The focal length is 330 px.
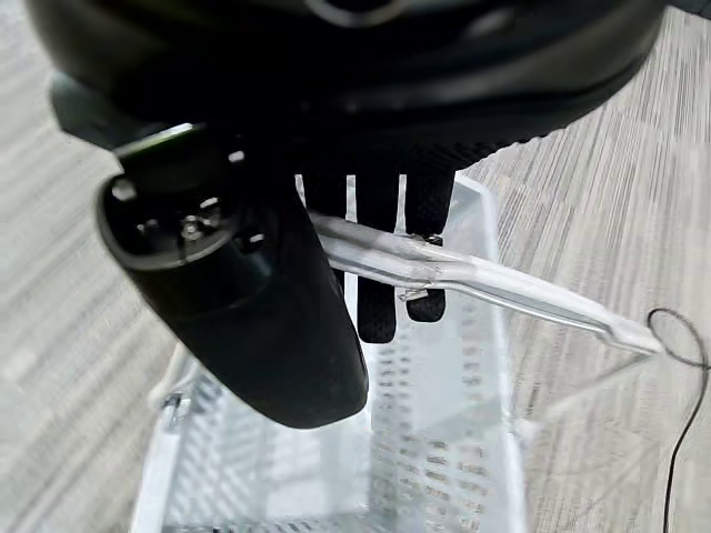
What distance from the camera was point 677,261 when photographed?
832 mm

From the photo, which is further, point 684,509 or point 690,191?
point 690,191

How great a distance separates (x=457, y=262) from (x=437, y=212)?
0.070 ft

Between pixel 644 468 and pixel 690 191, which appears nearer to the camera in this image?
pixel 644 468

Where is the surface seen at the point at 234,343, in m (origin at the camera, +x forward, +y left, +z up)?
(0.067, 0.024, -0.013)

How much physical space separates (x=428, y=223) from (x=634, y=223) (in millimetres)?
1048

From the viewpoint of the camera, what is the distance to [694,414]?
658 mm

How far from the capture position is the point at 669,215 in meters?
0.897

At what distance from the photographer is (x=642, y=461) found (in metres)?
0.616

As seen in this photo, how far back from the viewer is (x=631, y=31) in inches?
1.83

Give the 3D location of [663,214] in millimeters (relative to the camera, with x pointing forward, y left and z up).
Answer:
(898, -836, 164)

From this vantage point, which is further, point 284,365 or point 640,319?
point 640,319

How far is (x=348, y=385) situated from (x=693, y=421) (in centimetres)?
91.9

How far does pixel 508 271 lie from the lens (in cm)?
11.1

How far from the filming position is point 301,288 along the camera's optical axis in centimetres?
6.6

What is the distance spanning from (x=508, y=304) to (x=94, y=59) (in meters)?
0.122

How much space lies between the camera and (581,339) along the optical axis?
0.716 m

